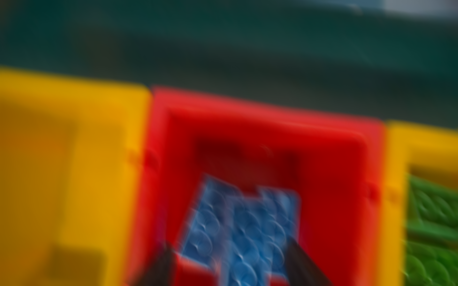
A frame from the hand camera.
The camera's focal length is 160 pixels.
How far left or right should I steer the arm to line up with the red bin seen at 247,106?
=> Right: 12 millimetres
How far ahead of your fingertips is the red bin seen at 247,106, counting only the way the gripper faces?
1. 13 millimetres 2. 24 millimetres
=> 2. 24 millimetres
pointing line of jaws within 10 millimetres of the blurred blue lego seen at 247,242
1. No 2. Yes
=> 1. No
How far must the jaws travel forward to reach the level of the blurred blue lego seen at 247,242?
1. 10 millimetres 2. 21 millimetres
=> 1. 10 millimetres
